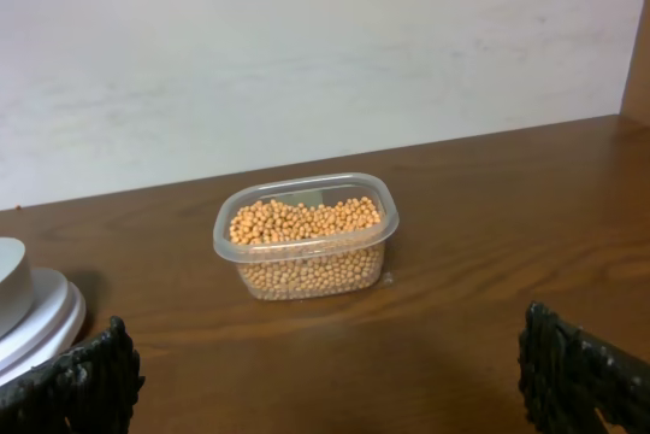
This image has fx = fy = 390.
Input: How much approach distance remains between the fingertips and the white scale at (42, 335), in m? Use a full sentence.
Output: Counting only the direction the gripper points, the white scale at (42, 335) is ahead of the jaw tips by 0.170 m.
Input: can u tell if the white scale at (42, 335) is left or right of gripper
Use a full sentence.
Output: To bring the tool in line with the white scale at (42, 335), nudge it left.
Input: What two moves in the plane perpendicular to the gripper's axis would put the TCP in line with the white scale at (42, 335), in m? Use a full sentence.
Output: The in-plane displacement from the gripper axis to the white scale at (42, 335) amounts to 0.223 m to the left and 0.147 m down.
